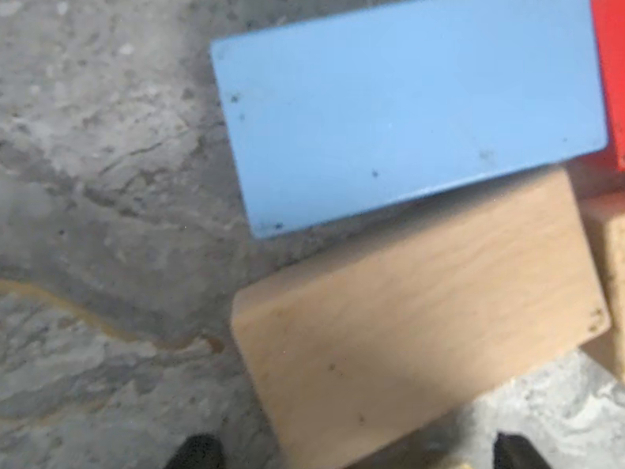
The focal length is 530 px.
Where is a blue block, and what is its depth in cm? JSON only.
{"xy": [384, 105], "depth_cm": 8.1}
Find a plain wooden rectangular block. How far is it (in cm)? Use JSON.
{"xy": [395, 326], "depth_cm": 8.5}
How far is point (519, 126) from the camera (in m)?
0.085
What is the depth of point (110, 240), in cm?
9.1
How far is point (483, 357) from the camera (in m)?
0.088
